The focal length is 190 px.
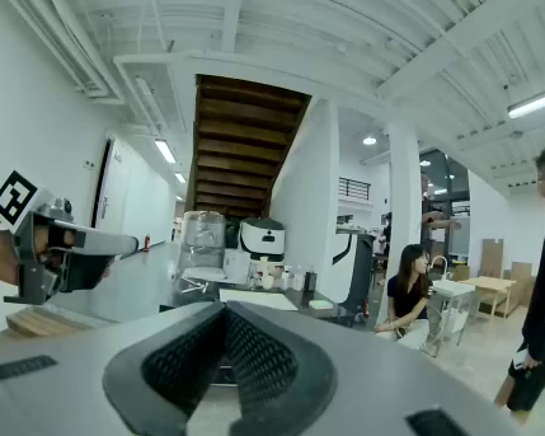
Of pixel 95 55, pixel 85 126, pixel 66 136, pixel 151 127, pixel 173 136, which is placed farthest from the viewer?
pixel 173 136

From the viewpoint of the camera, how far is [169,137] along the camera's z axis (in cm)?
291.1

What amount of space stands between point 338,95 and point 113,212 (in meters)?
3.477

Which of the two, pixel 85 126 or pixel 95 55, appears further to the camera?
pixel 85 126

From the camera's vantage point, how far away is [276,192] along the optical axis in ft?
10.801

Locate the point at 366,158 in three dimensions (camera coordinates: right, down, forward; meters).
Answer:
(4.133, -2.519, 8.018)

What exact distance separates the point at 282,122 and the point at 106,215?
9.159ft

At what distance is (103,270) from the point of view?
19.0 cm

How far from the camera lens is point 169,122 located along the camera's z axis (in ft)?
8.091

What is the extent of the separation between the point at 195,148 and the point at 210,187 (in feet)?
2.693

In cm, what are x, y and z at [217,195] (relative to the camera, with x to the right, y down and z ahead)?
(-92.2, -39.3, 315.6)

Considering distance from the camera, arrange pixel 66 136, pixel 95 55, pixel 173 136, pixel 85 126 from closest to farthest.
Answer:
pixel 95 55, pixel 66 136, pixel 85 126, pixel 173 136

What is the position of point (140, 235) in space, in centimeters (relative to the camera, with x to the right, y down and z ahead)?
(-302.6, 43.9, 375.3)

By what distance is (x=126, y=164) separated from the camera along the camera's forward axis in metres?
2.595

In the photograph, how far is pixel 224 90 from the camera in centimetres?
179.5

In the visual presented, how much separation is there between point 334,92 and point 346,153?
6.853 m

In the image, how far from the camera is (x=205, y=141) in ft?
7.613

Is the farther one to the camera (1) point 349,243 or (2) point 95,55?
(1) point 349,243

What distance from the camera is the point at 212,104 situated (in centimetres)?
192.5

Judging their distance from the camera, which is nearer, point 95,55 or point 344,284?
point 95,55

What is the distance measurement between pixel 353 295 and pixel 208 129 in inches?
102.44

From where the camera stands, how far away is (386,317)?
6.125ft

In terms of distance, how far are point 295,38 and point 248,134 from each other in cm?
120.3
